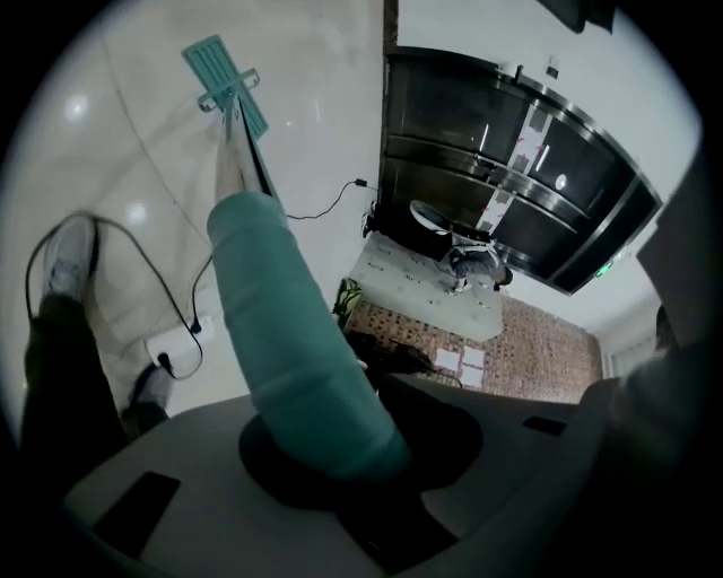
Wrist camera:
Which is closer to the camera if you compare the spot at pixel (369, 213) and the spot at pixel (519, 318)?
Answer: spot at pixel (369, 213)
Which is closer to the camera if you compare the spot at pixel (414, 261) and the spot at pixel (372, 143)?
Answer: spot at pixel (372, 143)
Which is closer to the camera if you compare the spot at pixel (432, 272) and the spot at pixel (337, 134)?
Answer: spot at pixel (337, 134)
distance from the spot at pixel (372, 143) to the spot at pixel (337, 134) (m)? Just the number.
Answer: 0.59
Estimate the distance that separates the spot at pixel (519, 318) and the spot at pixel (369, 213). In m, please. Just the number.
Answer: 2.64
